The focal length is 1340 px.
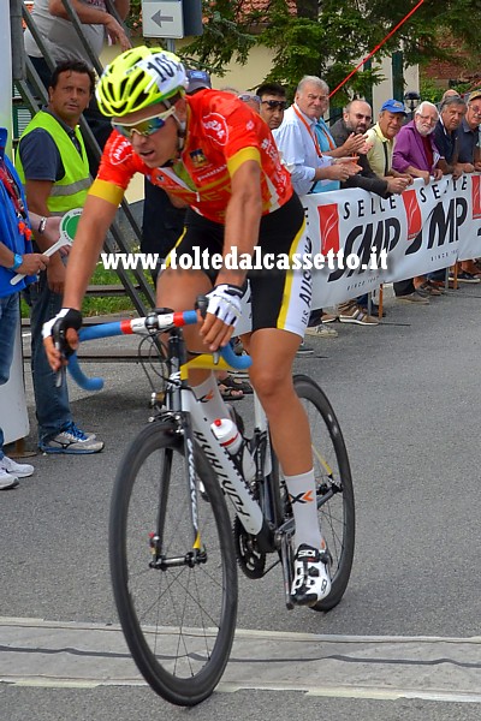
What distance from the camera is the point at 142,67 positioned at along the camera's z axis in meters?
4.06

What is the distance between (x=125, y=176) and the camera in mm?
4457

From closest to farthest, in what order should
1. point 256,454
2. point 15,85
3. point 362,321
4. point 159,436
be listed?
point 159,436 → point 256,454 → point 15,85 → point 362,321

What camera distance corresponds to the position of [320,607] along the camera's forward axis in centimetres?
501

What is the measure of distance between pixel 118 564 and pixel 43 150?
4563 millimetres

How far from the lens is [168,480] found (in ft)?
13.5

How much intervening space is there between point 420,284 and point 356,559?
9447mm

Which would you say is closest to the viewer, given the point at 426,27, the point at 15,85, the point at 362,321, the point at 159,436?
the point at 159,436

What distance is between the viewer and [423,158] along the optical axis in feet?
47.5

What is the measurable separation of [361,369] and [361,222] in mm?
2312

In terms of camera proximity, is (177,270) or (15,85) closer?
(177,270)

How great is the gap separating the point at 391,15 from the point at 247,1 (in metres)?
2.85

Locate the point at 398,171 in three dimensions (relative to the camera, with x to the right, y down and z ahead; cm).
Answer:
(167, -200, 1421)

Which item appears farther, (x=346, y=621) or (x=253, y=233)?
(x=346, y=621)

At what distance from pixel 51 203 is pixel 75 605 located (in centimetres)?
353

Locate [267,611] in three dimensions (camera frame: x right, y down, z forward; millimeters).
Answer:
(102, 947, 5078)

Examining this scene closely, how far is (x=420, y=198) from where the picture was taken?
46.2 feet

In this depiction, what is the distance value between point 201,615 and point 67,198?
4455mm

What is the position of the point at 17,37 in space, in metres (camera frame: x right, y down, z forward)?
(-1.35, -1.95, 8.12)

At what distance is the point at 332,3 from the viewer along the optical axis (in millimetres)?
23906

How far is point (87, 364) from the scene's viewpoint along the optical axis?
1129 cm

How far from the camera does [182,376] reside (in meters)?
4.14
